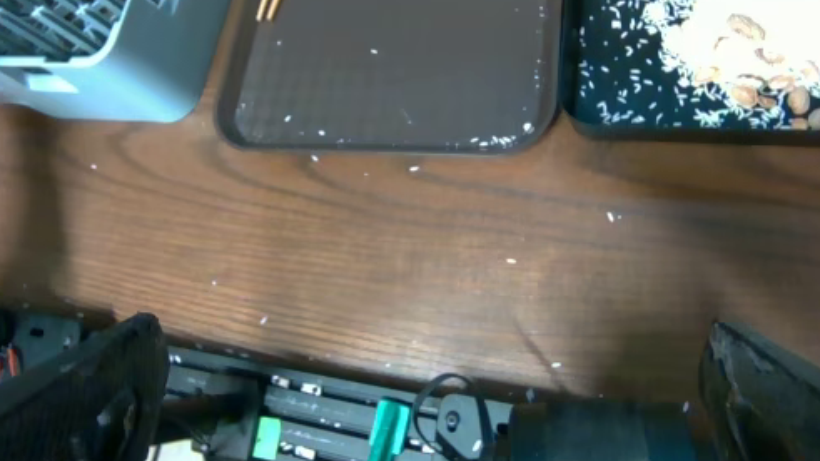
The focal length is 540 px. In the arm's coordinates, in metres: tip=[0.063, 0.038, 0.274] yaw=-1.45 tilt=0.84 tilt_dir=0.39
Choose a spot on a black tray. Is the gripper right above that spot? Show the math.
Black tray: pixel (633, 99)
Going straight down, the gripper lands at: (553, 373)
Error right in the picture ≈ 0.071 m
Error up in the picture ≈ 0.185 m
Picture right, in the arm's axes = (cos(yaw), sin(yaw)) = (cos(-1.45), sin(-1.45)) = (0.121, -0.993)
Picture up, in the arm's axes = (-sin(yaw), cos(yaw)) = (0.993, 0.121)
Move = error right × picture right + error up × picture up = 0.071 × (0.121, -0.993) + 0.185 × (0.993, 0.121) = (0.192, -0.048) m
Target = tip + move = (0.063, 0.038) + (0.192, -0.048) = (0.255, -0.010) m
Length of the move = √(0.192² + (-0.048)²) = 0.198 m
Lined up (within 0.02 m)? 0.198 ≥ 0.02, so no
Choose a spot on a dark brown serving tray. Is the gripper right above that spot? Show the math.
Dark brown serving tray: pixel (399, 62)
Going straight down, the gripper lands at: (553, 373)
Error right in the picture ≈ -0.108 m
Error up in the picture ≈ 0.246 m
Picture right, in the arm's axes = (cos(yaw), sin(yaw)) = (cos(-1.45), sin(-1.45)) = (0.121, -0.993)
Picture up, in the arm's axes = (-sin(yaw), cos(yaw)) = (0.993, 0.121)
Move = error right × picture right + error up × picture up = -0.108 × (0.121, -0.993) + 0.246 × (0.993, 0.121) = (0.231, 0.137) m
Target = tip + move = (0.063, 0.038) + (0.231, 0.137) = (0.294, 0.175) m
Length of the move = √(0.231² + 0.137²) = 0.269 m
Lined up (within 0.02 m)? 0.269 ≥ 0.02, so no
